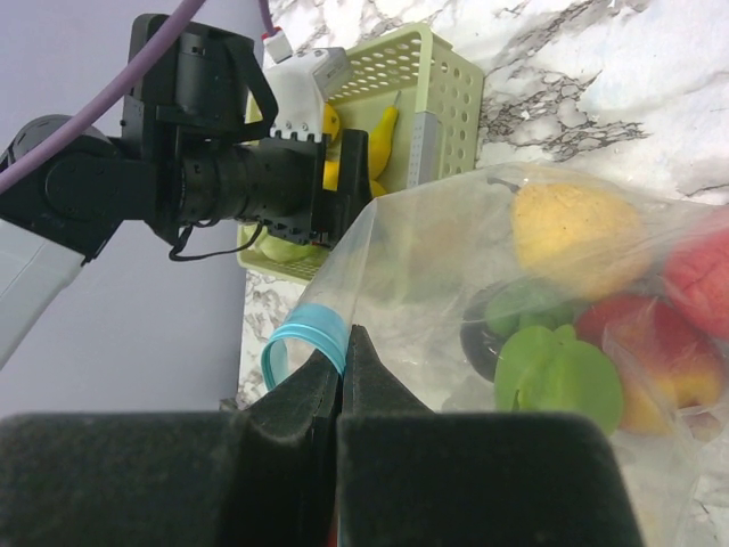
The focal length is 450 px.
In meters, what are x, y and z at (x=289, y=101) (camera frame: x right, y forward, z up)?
(-0.060, 0.343, 0.134)

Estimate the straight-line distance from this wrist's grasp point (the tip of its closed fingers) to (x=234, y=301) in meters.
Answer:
0.649

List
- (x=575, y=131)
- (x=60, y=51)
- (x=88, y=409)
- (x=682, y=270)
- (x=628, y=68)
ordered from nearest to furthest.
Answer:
1. (x=682, y=270)
2. (x=628, y=68)
3. (x=575, y=131)
4. (x=60, y=51)
5. (x=88, y=409)

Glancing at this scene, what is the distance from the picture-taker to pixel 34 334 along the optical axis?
58.4cm

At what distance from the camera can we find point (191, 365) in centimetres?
73.0

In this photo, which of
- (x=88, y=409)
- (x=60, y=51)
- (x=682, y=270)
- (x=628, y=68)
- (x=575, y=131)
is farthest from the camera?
(x=88, y=409)

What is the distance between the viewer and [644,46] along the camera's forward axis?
11.11 inches

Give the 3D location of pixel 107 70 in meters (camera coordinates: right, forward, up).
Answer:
(-0.351, 0.597, 0.278)

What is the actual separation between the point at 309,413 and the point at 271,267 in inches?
17.40

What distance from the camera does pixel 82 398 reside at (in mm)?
636

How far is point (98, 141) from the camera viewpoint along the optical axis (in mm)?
240

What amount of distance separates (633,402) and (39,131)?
1.176ft

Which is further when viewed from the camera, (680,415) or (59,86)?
(59,86)

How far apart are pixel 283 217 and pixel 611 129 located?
0.245 meters

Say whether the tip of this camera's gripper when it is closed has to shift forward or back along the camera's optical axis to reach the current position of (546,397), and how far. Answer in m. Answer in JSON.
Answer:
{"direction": "forward", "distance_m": 0.068}

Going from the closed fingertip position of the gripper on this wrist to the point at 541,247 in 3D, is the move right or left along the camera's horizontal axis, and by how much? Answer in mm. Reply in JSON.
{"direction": "right", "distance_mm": 113}

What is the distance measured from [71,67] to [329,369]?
0.668m

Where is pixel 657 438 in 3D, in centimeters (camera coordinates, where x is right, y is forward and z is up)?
(16.5, 25.2, -9.2)

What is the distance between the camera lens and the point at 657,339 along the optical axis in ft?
0.815

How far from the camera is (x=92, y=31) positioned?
1.907ft

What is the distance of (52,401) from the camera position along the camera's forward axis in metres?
0.613

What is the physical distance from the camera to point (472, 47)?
384mm

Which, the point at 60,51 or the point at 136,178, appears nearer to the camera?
the point at 136,178

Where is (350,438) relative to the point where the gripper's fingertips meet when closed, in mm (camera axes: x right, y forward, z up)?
(5, -116, 8)

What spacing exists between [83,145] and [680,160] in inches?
13.47

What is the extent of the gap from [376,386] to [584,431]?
6.1 centimetres

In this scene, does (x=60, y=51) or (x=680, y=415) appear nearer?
(x=680, y=415)
